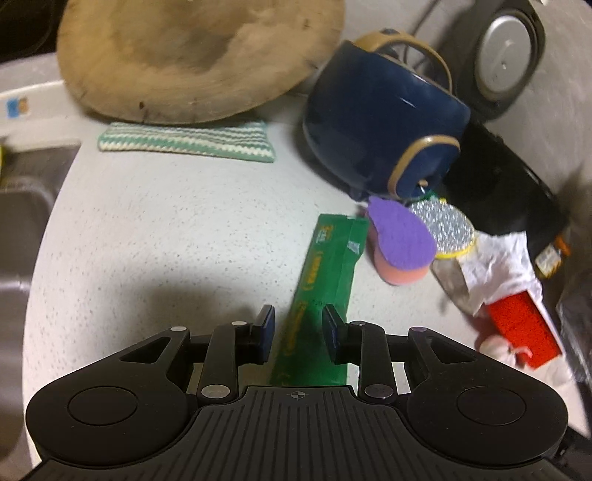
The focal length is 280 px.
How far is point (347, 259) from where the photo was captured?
239 mm

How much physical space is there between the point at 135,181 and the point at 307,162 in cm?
23.4

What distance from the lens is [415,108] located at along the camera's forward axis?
24.1 cm

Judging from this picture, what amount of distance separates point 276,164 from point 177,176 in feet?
0.443

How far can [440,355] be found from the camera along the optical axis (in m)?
0.075

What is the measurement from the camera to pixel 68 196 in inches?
7.91

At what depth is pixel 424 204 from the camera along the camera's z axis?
35.1 cm

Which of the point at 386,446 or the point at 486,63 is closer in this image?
the point at 386,446

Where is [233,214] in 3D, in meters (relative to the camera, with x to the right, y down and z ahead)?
(-0.063, -0.029, 0.266)

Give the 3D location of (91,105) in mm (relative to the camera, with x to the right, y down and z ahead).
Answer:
(-272, -183, 252)

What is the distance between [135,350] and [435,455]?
0.288 feet

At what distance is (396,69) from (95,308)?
33.9 cm

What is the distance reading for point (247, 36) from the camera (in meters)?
0.266

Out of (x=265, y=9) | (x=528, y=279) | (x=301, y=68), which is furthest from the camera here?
(x=301, y=68)

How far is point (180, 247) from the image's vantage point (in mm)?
217

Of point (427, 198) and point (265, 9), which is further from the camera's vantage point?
point (427, 198)

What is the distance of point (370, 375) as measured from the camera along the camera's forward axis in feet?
0.218

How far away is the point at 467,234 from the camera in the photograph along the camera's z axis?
0.998 ft

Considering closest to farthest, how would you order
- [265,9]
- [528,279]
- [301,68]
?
[528,279]
[265,9]
[301,68]

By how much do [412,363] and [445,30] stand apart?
576 mm

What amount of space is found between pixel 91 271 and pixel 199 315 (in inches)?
3.75

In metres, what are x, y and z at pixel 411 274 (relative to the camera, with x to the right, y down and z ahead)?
(0.113, 0.030, 0.255)

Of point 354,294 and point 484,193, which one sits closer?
point 354,294
